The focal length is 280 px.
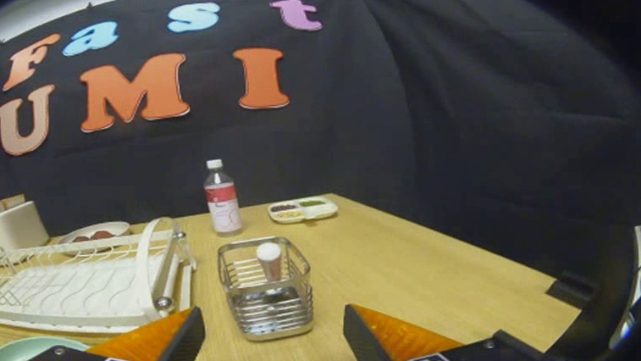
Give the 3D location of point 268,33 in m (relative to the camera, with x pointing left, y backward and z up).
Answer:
(0.134, -0.776, 0.555)

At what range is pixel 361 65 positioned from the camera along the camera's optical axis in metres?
0.897

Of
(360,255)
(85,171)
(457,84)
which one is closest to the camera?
(360,255)

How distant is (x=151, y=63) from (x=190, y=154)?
35.7 centimetres

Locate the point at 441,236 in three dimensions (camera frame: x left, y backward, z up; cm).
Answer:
(-24.0, -49.5, -11.4)

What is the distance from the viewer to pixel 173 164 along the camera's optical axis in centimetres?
71.4

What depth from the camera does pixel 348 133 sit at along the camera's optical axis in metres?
0.909

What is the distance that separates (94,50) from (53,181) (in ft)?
1.673

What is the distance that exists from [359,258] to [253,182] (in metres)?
0.493

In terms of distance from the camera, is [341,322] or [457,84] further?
[457,84]

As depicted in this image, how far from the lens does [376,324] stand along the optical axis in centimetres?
11.2

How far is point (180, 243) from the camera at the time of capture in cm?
37.0

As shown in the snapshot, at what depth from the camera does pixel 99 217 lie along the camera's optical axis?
636 millimetres

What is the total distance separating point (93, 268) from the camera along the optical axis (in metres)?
0.347

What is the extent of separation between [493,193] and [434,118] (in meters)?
0.342

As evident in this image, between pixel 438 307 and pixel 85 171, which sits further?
pixel 85 171

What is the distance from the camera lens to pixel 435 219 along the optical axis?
0.953 meters
